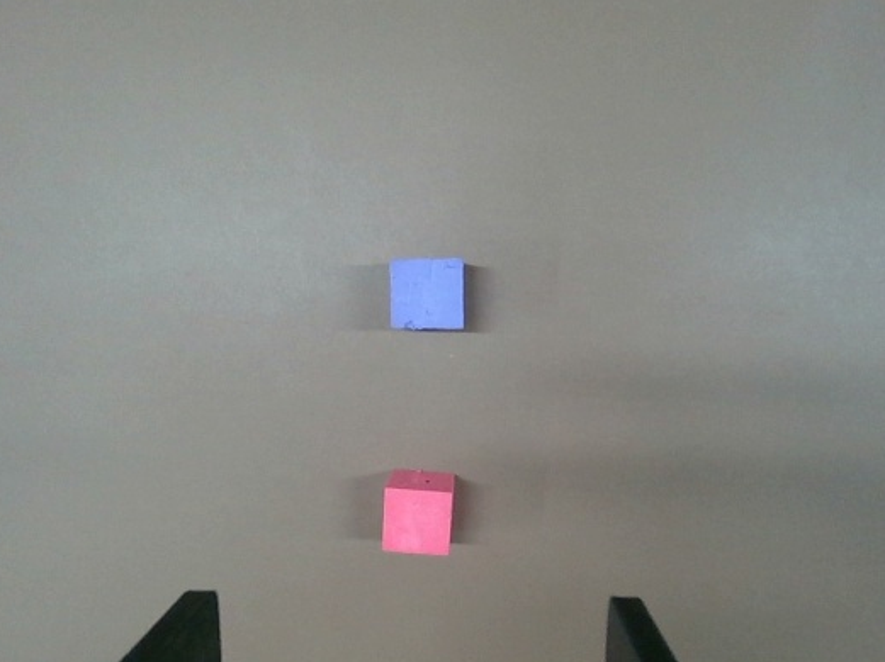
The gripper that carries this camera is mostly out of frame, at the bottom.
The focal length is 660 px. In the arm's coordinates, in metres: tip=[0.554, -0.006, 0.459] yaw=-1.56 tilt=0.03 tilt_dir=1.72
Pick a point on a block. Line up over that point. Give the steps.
Block: at (418, 498)
Where the gripper would land: (458, 406)
Error right in the picture ≈ -0.035 m
Error up in the picture ≈ -0.074 m
Picture right, in the arm's axes = (cos(yaw), sin(yaw)) = (cos(-1.56), sin(-1.56)) = (0.011, -1.000)
Picture up, in the arm's axes = (-sin(yaw), cos(yaw)) = (1.000, 0.011)
Move = error right × picture right + error up × picture up = -0.035 × (0.011, -1.000) + (-0.074) × (1.000, 0.011) = (-0.074, 0.034) m
New position = tip + move = (0.554, -0.006) + (-0.074, 0.034) = (0.480, 0.028) m
Length of the move = √((-0.074)² + 0.034²) = 0.081 m
Lined up to begin with (within 0.02 m)? 0.081 ≥ 0.02, so no
